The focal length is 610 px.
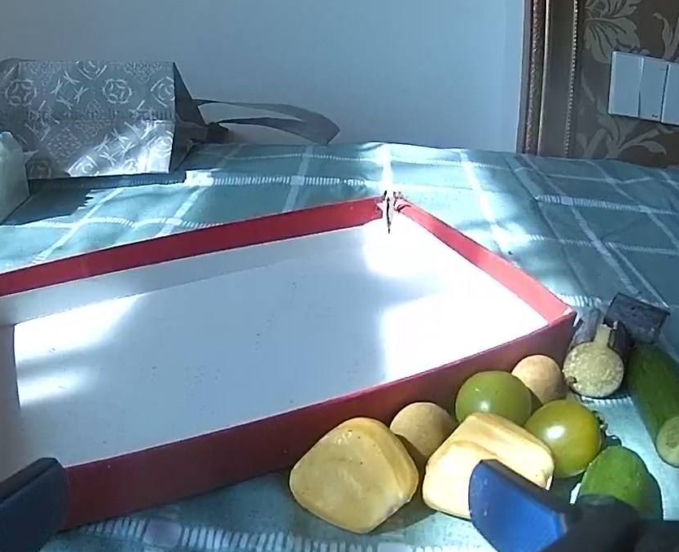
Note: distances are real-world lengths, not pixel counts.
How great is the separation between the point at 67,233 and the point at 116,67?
193 millimetres

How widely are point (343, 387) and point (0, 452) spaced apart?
6.64 inches

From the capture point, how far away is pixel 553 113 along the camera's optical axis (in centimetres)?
77.5

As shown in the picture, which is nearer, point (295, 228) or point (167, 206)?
point (295, 228)

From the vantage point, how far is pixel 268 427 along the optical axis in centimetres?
22.6

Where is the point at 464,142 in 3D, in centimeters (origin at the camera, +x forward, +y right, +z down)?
(88.1, 18.8, -20.0)

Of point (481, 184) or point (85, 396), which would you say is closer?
point (85, 396)

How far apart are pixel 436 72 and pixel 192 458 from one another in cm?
74.9

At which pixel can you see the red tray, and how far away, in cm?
(208,458), 22.0 cm

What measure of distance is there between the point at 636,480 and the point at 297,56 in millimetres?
767

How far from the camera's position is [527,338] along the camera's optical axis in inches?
11.23

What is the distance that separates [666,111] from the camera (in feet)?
2.513

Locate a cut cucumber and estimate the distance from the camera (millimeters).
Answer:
(672, 401), 249 millimeters

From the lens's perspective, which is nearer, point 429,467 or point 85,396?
point 429,467

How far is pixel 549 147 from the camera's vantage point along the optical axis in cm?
79.5

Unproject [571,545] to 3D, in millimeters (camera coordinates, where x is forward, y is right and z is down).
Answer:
(79, 36, 39)

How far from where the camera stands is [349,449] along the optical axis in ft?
0.746

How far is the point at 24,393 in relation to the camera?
278mm

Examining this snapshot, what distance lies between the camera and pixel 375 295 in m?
0.381
